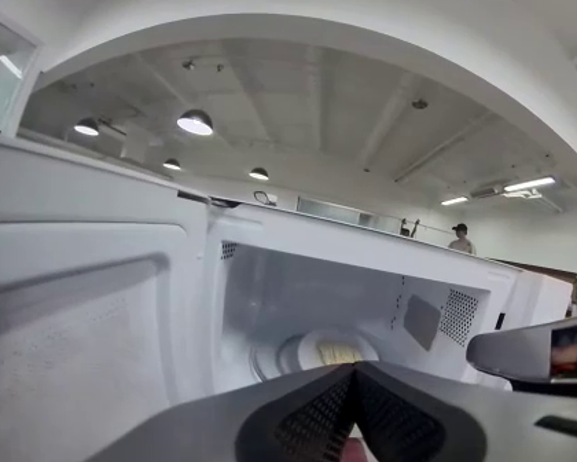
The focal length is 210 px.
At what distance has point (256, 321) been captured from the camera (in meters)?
0.363

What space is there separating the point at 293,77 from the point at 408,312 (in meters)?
2.970

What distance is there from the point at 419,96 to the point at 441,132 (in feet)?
2.442

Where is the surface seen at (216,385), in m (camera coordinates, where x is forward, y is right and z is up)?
(0.182, -0.083, -0.154)

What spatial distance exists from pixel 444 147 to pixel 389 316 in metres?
3.480

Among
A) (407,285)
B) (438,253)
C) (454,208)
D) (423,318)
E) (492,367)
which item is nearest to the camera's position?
(492,367)

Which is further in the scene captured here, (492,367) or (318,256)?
(318,256)

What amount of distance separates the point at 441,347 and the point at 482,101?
62.49 inches

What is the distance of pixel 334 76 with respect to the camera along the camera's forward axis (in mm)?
2209

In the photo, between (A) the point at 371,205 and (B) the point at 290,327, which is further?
(A) the point at 371,205

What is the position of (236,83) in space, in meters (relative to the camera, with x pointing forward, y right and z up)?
(2.648, -0.769, 1.990)

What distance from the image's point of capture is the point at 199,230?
0.501ft

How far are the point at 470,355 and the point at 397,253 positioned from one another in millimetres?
98

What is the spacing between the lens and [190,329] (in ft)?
0.490

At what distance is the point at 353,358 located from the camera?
26.4 centimetres

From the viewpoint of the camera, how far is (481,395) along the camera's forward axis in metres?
0.038

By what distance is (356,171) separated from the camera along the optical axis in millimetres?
4327

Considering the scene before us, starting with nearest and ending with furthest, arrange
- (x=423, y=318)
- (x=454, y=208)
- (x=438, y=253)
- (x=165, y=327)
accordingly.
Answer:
(x=165, y=327) → (x=438, y=253) → (x=423, y=318) → (x=454, y=208)

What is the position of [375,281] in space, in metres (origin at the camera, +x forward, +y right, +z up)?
(0.398, 0.180, -0.104)

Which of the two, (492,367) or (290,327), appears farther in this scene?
(290,327)

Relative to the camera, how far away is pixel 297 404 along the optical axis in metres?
0.059

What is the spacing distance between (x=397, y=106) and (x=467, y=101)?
2.843 ft

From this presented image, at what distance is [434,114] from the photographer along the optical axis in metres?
2.114
